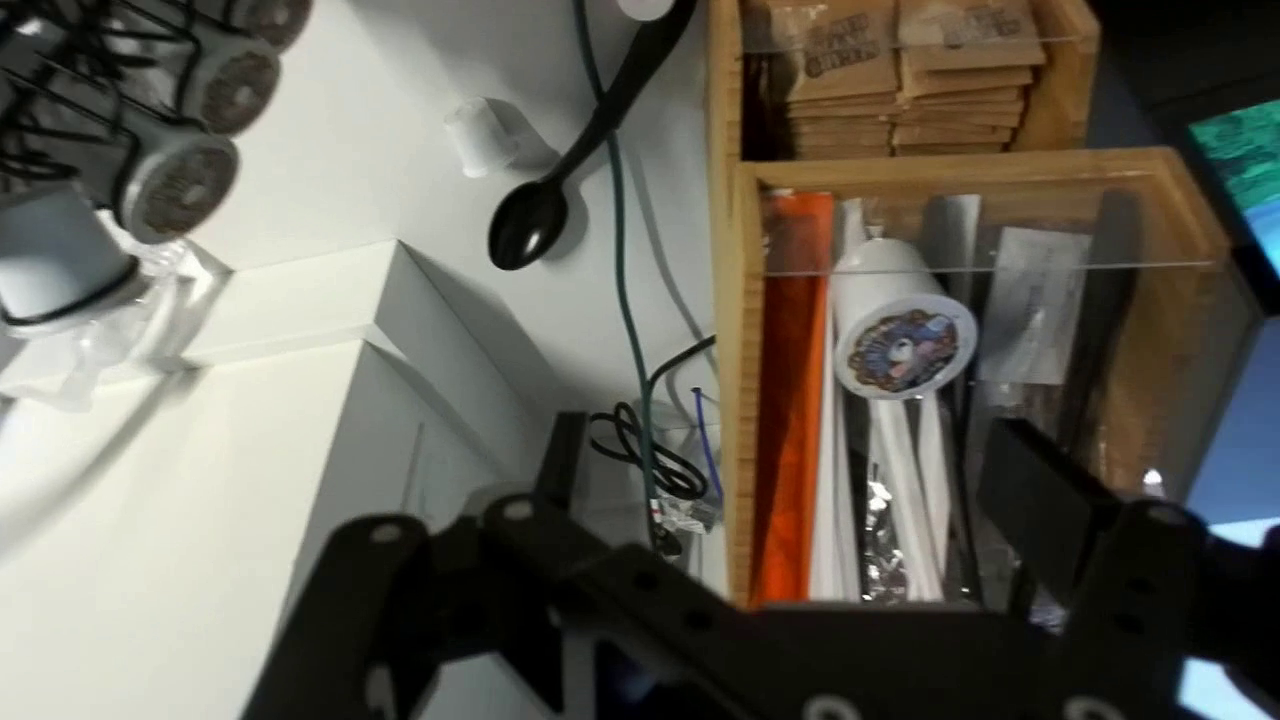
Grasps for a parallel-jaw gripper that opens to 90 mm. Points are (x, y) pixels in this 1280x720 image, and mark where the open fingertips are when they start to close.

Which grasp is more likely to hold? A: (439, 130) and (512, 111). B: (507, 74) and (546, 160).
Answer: A

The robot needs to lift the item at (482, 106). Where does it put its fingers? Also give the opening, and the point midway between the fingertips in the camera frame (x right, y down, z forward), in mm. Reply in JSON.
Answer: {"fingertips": [[434, 114], [531, 143]], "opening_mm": 77, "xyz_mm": [-128, -186, 583]}

